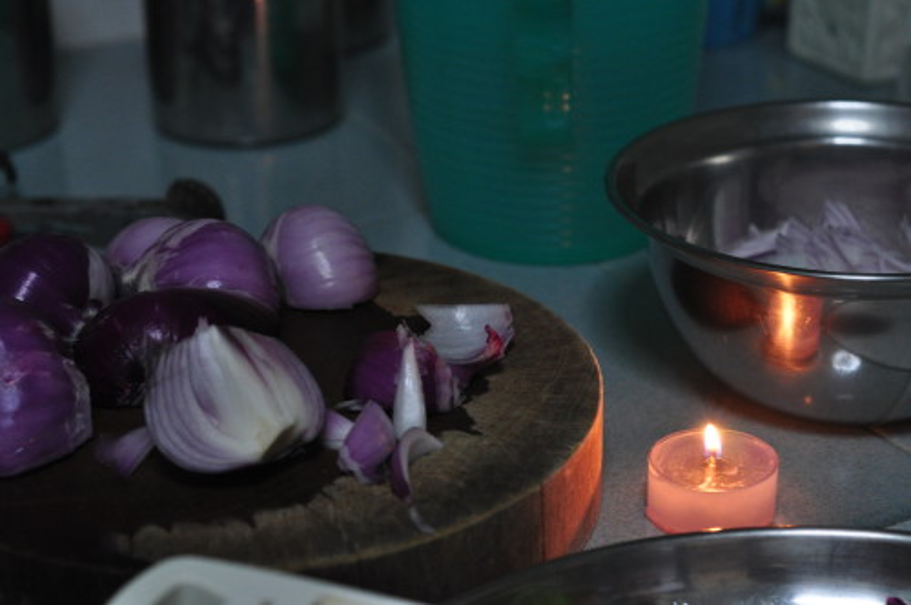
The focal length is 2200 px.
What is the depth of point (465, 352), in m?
0.693
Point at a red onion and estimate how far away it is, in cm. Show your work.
Position in the image: (152, 334)
Edge pixels: (81, 367), (255, 303)
Size in the image = √((255 − 81)² + (367 − 303)²) = 185 px
Real size ≈ 5.7 cm
Distance from the camera = focal length × real size / size in the image = 2200 × 5.7 / 185 = 67.8 cm
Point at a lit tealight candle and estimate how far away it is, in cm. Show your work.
Position in the image: (711, 481)
Edge pixels: (647, 487), (777, 476)
Size in the image = √((777 − 647)² + (487 − 476)²) = 130 px
Real size ≈ 4.0 cm
Distance from the camera = focal length × real size / size in the image = 2200 × 4.0 / 130 = 67.7 cm
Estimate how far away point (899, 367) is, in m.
0.685
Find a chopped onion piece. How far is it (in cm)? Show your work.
Position in the image: (230, 401)
Edge pixels: (146, 403), (321, 398)
Size in the image = √((321 − 146)² + (403 − 398)²) = 175 px
Real size ≈ 5.0 cm
Distance from the camera = focal length × real size / size in the image = 2200 × 5.0 / 175 = 62.9 cm
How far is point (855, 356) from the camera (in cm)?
68.6
